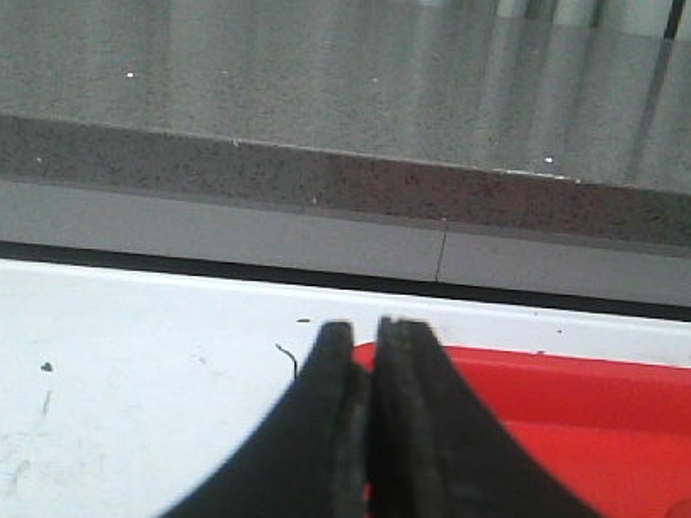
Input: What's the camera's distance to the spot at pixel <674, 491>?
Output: 0.416m
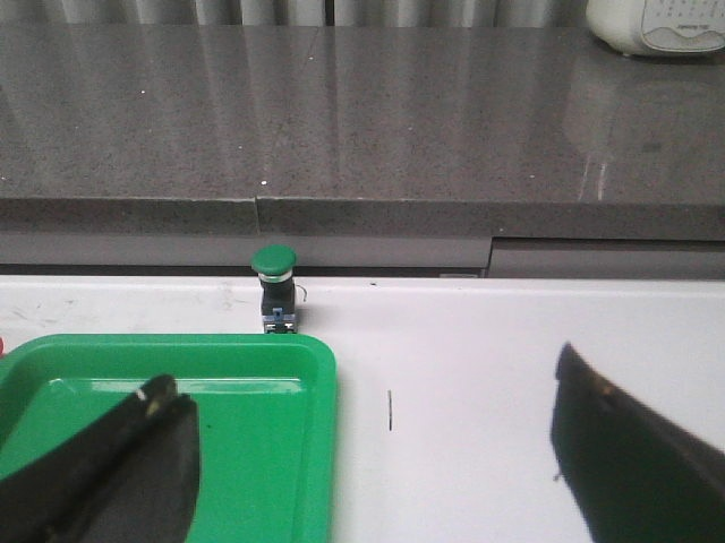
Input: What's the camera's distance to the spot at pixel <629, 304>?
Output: 0.535m
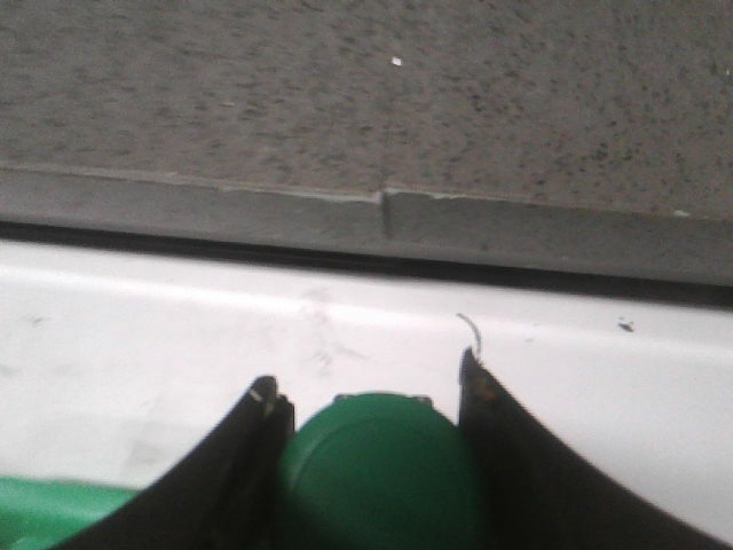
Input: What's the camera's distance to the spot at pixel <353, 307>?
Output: 0.270m
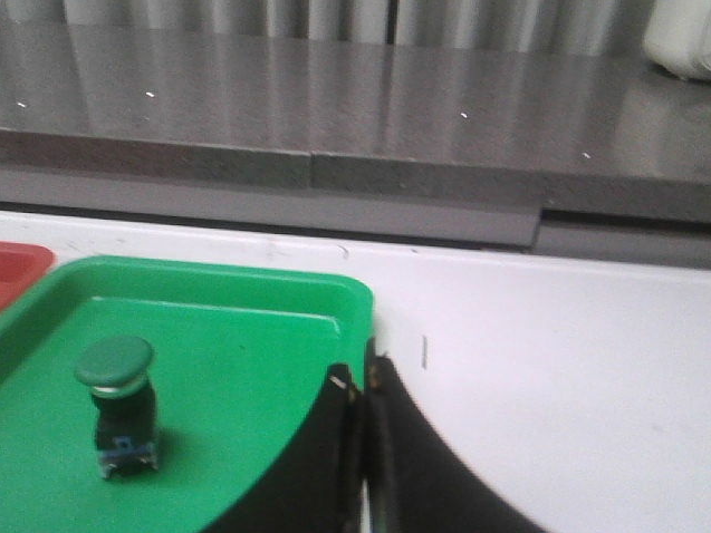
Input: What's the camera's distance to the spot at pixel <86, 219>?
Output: 0.577m
